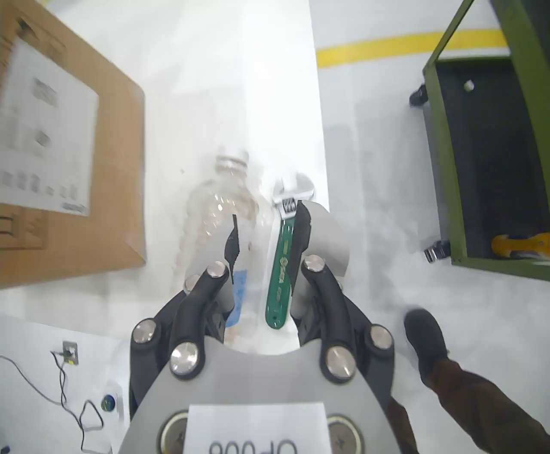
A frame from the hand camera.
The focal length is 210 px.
<question>Depth reading at point (x=279, y=72)?
Options: 23.2 centimetres | 37.5 centimetres</question>
<answer>23.2 centimetres</answer>
<question>Depth reading at point (x=404, y=310)?
Options: 33.5 centimetres | 150.8 centimetres | 319.8 centimetres | 71.1 centimetres</question>
<answer>71.1 centimetres</answer>
<question>Depth reading at point (x=154, y=79)?
Options: 16.1 centimetres | 27.1 centimetres</question>
<answer>27.1 centimetres</answer>
<question>Depth reading at point (x=215, y=15)?
Options: 47.3 centimetres | 13.9 centimetres | 25.7 centimetres | 7.6 centimetres</question>
<answer>25.7 centimetres</answer>
<question>Depth reading at point (x=412, y=18)?
Options: 109.5 centimetres | 154.2 centimetres | 77.8 centimetres | 55.3 centimetres</question>
<answer>77.8 centimetres</answer>
<question>Depth reading at point (x=76, y=324)?
Options: 26.8 centimetres | 17.0 centimetres</question>
<answer>26.8 centimetres</answer>
